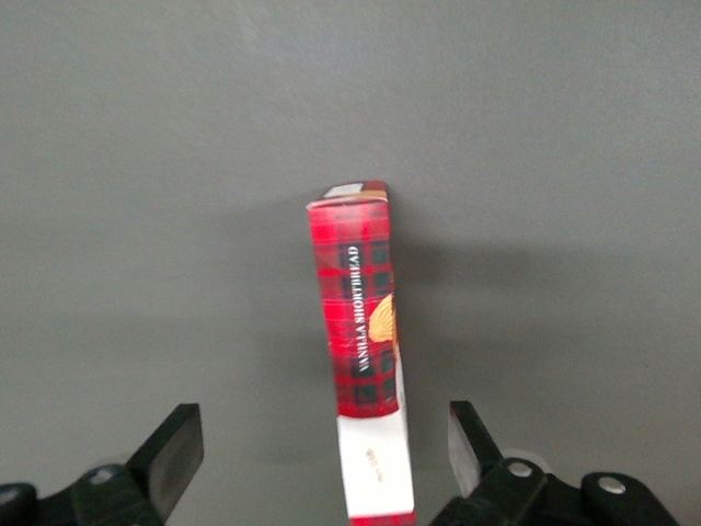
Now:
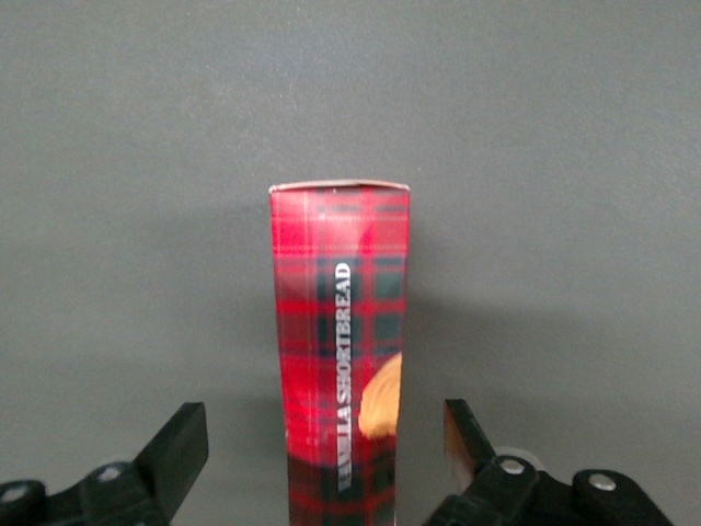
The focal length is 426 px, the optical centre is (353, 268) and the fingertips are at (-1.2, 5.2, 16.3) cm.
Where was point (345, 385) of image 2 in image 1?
[360, 313]
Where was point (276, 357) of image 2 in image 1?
[318, 298]
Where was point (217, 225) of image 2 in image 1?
[266, 214]
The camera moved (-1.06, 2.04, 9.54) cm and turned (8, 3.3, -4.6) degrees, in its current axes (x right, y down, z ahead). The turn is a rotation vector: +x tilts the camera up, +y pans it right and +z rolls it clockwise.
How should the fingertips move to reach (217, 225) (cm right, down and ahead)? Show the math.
In image 1: (266, 214)
Lens distortion: small
Corrected for the turn = (266, 214) rotated by (-8, -3.3, 4.6) degrees = (243, 266)
Disparity in y = 266 - 225 = 41 px
Pixels from centre = 266 - 268 = -2 px
Depth = (focal length · move down - pixels from centre · move ahead) / disparity = (426 · 2.04 - (-2) · 9.54) / 41 = (869.04 - (-19.08)) / 41 = 888.12 / 41 = 21.7 cm
Right of the camera = (x - centre x) · depth / focal length = (217 - 353) · 21.7 / 426 = -6.9 cm
Down from the camera = (y - centre y) · depth / focal length = (225 - 268) · 21.7 / 426 = -2.2 cm
From the fingertips = (right, down, depth) - fingertips = (-6.9, -2.2, 21.7) - (-1.2, 5.2, 16.3) = (-5.7, -7.4, 5.4) cm
Between the fingers? no
